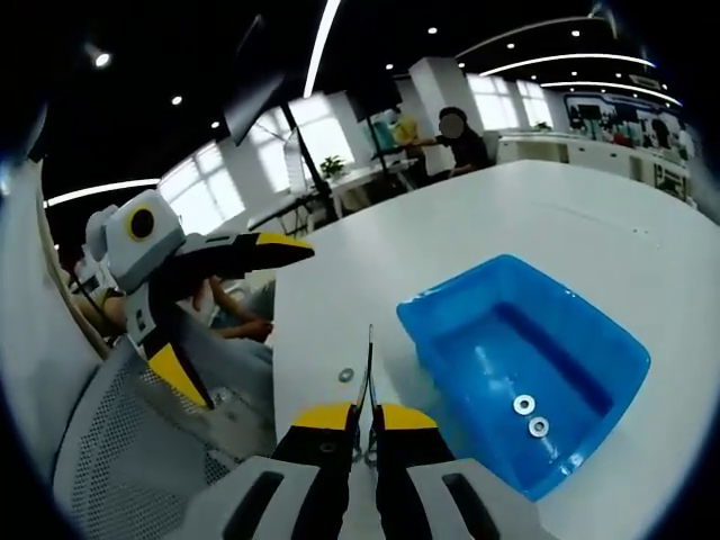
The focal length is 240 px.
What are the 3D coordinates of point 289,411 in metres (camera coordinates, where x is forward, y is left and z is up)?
(0.197, 0.070, -0.116)

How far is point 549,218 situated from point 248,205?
446.7cm

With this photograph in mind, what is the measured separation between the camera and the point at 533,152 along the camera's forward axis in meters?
2.099

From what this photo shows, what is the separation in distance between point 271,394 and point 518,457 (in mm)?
245

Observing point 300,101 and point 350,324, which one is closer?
point 350,324

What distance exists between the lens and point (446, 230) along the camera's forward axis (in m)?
0.410

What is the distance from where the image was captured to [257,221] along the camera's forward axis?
2.540 feet

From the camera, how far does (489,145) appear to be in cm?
157.8

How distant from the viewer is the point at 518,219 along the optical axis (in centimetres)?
35.4

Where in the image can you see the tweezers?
(370, 360)

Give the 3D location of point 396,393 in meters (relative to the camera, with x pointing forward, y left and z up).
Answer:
(0.181, -0.027, -0.086)

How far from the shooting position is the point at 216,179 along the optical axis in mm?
3412

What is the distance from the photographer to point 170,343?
10.7 centimetres

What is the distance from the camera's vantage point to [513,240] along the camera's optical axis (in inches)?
12.02

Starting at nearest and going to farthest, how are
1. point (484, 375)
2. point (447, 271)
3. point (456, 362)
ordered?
point (484, 375)
point (456, 362)
point (447, 271)

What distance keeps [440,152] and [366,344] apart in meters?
4.622

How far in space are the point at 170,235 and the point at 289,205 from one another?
0.682m

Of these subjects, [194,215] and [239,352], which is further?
[194,215]
